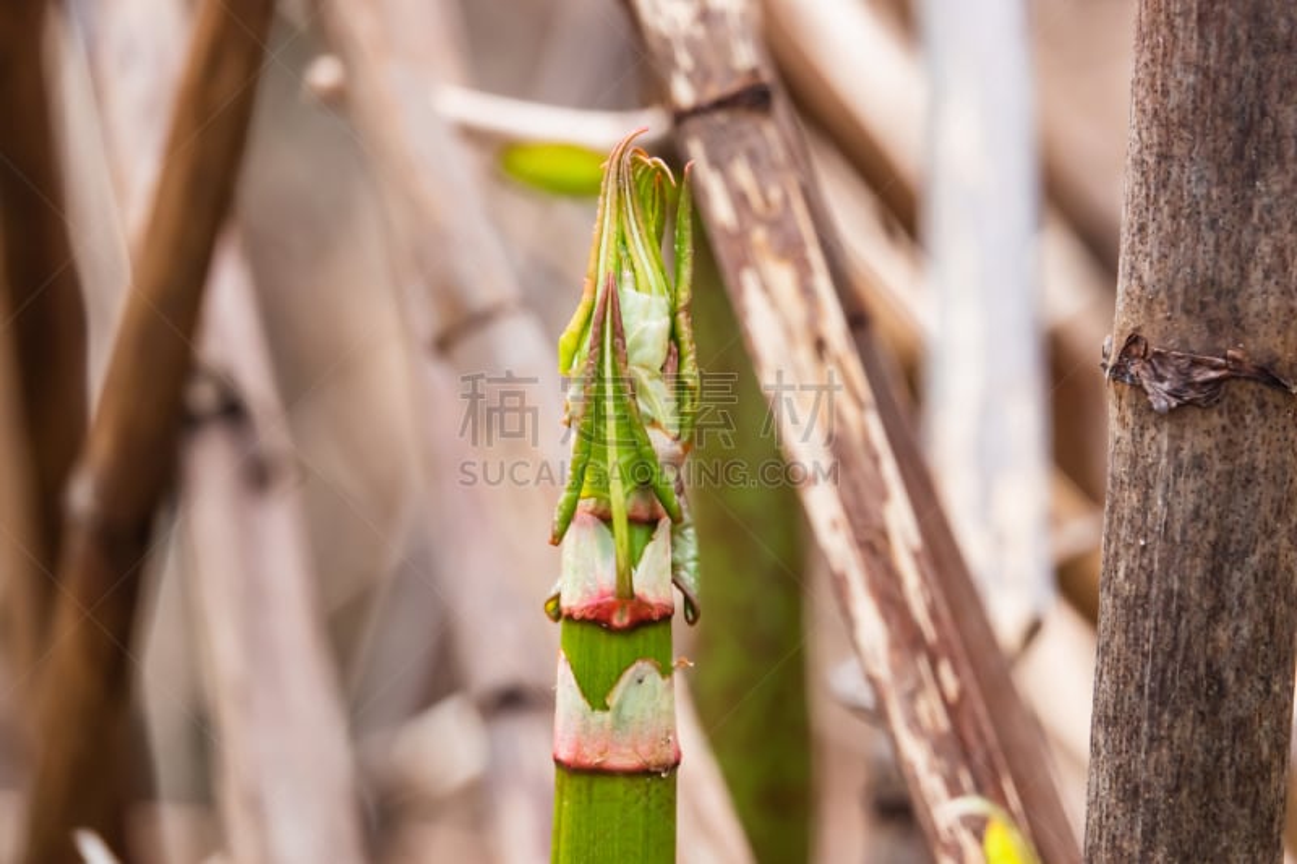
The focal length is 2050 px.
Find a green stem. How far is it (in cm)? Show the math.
Location: (612, 795)
Edge pixels: (612, 633), (615, 863)
Size in the image = √((615 − 612)² + (863 − 633)²) = 230 px
Physical size ≈ 2.6 cm
Depth = focal length × physical size ÷ size in the image = 2050 × 2.6 ÷ 230 = 23.2 cm
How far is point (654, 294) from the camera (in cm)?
23.3
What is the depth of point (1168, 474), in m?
0.225
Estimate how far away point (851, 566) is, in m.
0.290
